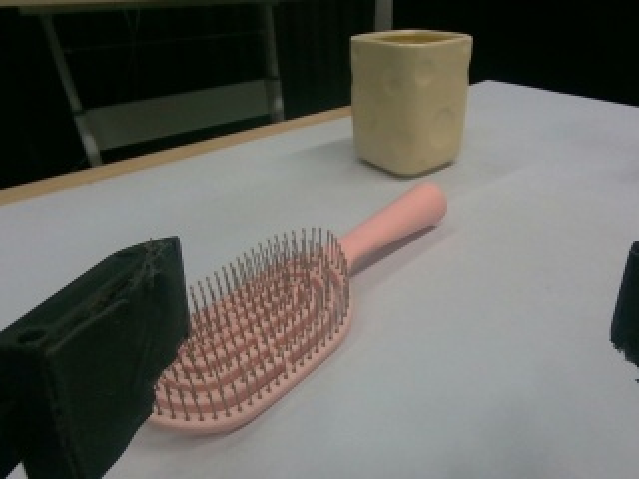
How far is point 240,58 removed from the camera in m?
1.83

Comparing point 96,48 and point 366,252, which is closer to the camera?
point 366,252

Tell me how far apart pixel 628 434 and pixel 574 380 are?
0.095ft

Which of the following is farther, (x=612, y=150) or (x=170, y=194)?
(x=612, y=150)

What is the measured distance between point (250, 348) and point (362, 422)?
0.06m

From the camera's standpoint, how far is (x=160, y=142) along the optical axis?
1806 mm

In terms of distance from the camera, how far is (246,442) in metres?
0.17

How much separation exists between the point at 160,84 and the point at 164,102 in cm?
6.6

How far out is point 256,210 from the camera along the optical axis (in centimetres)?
34.3

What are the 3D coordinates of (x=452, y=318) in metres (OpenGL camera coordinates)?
(0.071, -0.042, -0.224)

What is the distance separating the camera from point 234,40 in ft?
5.88

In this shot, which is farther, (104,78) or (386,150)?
(104,78)

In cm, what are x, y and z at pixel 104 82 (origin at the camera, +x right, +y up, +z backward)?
(-74.4, 54.8, -158.1)

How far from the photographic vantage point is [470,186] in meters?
0.36

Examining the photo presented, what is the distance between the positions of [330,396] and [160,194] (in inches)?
10.15

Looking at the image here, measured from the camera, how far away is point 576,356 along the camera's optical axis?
196 mm

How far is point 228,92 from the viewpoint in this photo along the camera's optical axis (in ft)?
6.03
